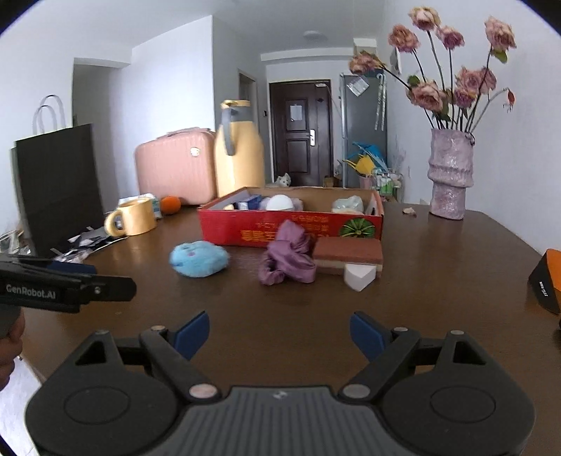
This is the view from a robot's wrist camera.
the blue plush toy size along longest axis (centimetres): 9.2
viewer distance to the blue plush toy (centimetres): 35.9
